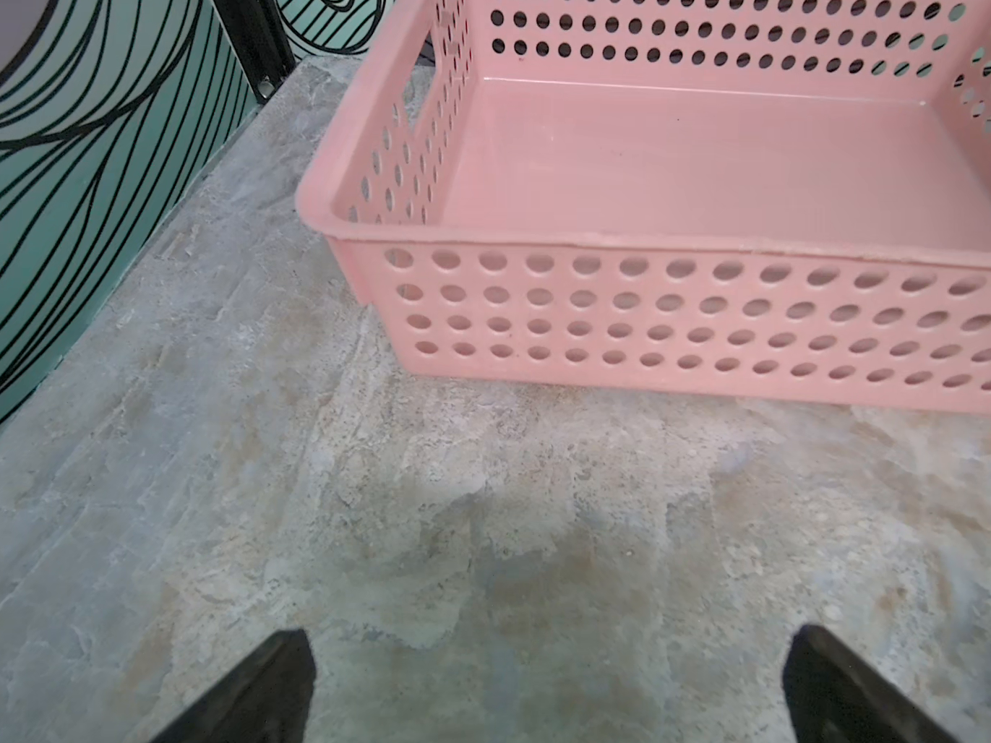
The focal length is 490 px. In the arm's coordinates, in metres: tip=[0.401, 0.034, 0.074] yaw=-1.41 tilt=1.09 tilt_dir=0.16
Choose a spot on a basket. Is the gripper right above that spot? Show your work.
Basket: at (762, 322)
Going straight down, the gripper lands at: (546, 683)
Error right in the image ≈ 0.077 m
Error up in the image ≈ 0.097 m
Image right, in the arm's axes = (cos(yaw), sin(yaw)) = (cos(-1.41), sin(-1.41)) = (0.160, -0.987)
Image up, in the arm's axes = (-sin(yaw), cos(yaw)) = (0.987, 0.160)
Move = error right * image right + error up * image up = 0.077 * (0.160, -0.987) + 0.097 * (0.987, 0.160) = (0.108, -0.060) m
Target = tip + move = (0.401, 0.034) + (0.108, -0.060) = (0.509, -0.026) m
Length of the move = sqrt(0.108^2 + (-0.060)^2) = 0.124 m
Lined up (within 0.02 m)? 0.124 >= 0.02, so no
